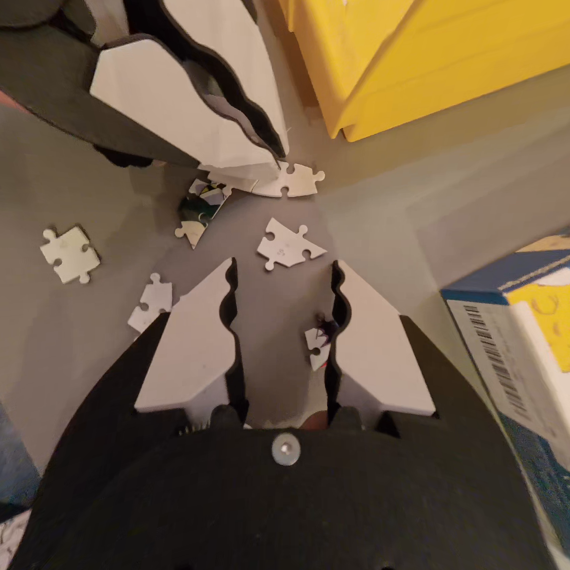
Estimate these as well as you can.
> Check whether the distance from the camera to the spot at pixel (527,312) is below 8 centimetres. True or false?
false
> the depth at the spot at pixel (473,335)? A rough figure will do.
14 centimetres
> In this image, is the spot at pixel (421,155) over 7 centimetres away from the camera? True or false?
true
